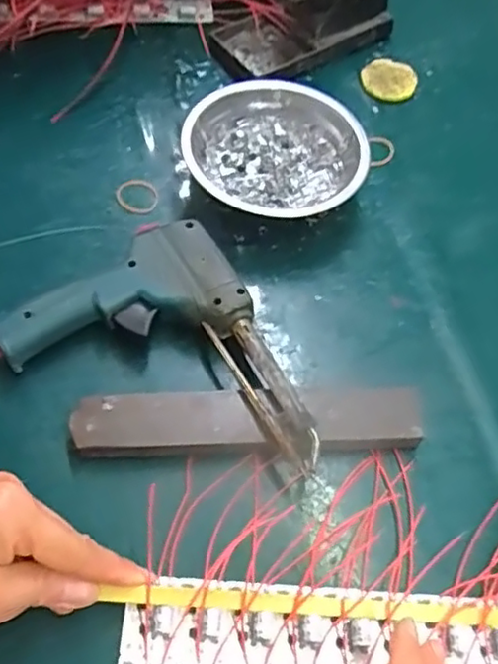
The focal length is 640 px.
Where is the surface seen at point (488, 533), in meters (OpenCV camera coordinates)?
(0.136, 0.114, 0.355)

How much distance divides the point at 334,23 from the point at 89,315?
0.329 m

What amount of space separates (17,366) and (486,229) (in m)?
0.341

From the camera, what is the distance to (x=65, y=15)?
1.895 ft

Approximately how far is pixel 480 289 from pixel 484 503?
0.520 feet

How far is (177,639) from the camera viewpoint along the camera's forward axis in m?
0.316

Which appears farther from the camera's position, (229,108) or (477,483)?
(229,108)

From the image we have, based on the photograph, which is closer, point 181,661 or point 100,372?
point 181,661

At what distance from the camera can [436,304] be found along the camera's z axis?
44.0 centimetres

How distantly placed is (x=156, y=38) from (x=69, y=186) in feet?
0.583

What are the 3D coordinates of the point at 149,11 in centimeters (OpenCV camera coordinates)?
(-8.6, -27.4, 58.4)

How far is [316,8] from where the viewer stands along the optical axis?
53.9cm

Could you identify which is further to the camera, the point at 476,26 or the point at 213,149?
the point at 476,26

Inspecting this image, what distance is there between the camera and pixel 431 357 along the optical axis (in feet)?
1.364

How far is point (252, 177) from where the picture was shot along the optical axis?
0.482 m

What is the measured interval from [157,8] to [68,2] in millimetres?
75

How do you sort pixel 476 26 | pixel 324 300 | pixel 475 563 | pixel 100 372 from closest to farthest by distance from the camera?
pixel 475 563
pixel 100 372
pixel 324 300
pixel 476 26

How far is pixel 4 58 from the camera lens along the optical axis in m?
0.536

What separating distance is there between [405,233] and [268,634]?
29.5 cm

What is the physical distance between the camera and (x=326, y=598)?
32.5 centimetres

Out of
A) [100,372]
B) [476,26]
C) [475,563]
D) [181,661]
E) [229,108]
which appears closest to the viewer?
[181,661]

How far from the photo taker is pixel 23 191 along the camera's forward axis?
476 millimetres

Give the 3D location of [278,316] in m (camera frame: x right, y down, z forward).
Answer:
(0.019, -0.009, 0.430)
